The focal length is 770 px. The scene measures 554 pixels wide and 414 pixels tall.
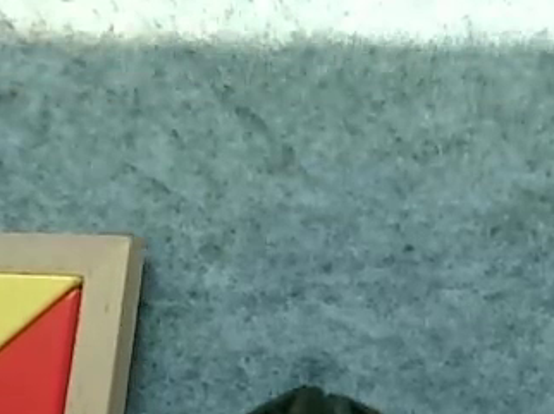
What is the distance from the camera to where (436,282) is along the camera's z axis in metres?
0.172

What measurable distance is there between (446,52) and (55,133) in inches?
3.83

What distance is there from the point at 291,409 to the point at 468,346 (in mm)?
61

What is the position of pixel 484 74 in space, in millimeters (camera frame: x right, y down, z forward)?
(50, -32, 187)

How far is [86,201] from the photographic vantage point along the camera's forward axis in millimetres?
192

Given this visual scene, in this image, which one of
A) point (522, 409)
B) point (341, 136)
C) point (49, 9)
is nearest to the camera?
point (522, 409)

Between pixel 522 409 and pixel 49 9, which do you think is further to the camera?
pixel 49 9

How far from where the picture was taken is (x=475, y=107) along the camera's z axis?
18.4 cm

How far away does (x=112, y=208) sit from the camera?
19.0cm

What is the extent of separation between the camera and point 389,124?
18.6 centimetres

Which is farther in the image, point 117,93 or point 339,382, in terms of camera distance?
point 117,93

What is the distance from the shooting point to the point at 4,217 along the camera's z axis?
19.4cm

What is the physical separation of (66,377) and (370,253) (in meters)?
0.071

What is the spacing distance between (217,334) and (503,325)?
64mm

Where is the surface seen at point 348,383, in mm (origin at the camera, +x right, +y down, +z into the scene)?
(15, 39, 167)

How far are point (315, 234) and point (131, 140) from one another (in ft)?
0.168

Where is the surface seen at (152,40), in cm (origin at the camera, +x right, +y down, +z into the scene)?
(-3.1, -4.1, 20.4)

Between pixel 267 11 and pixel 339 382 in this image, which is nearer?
pixel 339 382

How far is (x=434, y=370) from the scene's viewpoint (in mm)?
165

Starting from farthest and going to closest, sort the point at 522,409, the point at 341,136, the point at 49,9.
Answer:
the point at 49,9
the point at 341,136
the point at 522,409

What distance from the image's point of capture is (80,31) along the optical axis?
20.8 cm

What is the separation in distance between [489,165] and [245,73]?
6.4 cm

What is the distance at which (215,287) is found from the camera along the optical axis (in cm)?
18.0
